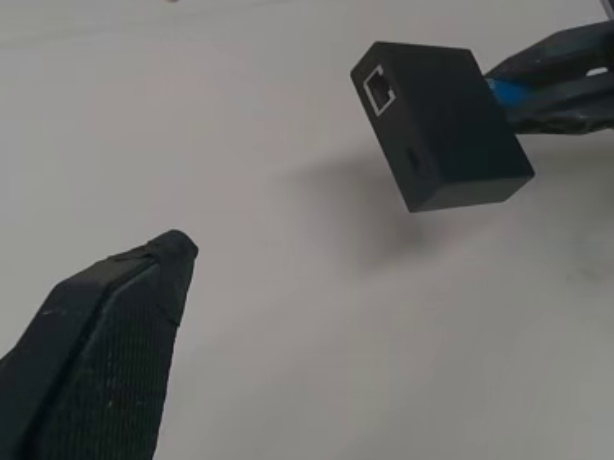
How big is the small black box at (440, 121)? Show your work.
Real size ~ 5.8 cm
Edge pixels: (407, 45), (476, 204)
Apparent size = sqrt((476 - 407)**2 + (204 - 45)**2) = 173 px
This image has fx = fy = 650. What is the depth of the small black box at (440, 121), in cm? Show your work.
Depth = focal length * real size / apparent size = 650 * 5.8 / 173 = 21.8 cm
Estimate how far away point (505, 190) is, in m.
0.215
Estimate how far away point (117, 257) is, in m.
0.089
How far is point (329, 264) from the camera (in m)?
0.232
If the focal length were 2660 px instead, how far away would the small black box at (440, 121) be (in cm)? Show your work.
Depth = focal length * real size / apparent size = 2660 * 5.8 / 173 = 89.2 cm
